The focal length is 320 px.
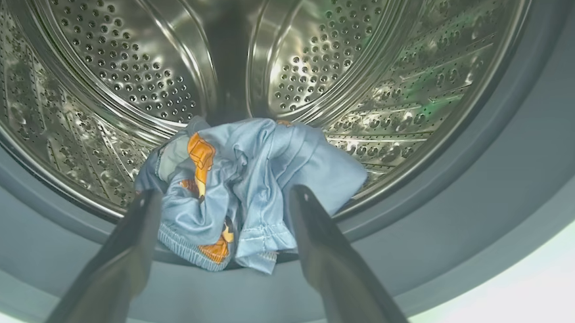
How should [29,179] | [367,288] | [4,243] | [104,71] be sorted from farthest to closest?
[104,71] > [29,179] > [4,243] > [367,288]

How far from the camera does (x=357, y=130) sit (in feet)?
1.53

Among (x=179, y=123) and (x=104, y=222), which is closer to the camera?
(x=104, y=222)

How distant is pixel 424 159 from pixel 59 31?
0.44 metres

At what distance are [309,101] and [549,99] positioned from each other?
0.36 m

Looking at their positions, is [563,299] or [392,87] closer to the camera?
[563,299]

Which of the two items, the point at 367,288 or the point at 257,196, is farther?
the point at 257,196

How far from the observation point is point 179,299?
0.19m

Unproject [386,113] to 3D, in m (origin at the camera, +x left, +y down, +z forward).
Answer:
(-0.129, -0.063, 0.448)

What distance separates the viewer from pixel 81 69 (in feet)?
1.29

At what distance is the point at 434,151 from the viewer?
232 mm

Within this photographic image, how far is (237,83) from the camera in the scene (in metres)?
0.46

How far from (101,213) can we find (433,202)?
22.1 cm

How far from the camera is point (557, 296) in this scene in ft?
0.71

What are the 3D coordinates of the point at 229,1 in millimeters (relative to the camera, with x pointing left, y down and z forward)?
(74, -207, 406)

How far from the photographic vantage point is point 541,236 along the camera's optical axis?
175 millimetres

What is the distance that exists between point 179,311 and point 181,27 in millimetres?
358

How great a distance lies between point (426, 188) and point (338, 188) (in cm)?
5.6

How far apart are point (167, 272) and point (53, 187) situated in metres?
0.09

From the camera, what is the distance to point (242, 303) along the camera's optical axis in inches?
8.03

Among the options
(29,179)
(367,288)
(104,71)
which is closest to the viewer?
(367,288)

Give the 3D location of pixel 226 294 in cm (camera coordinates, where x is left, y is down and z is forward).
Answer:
(4.0, 8.8, 20.8)

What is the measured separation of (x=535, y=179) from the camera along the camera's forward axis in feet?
0.56
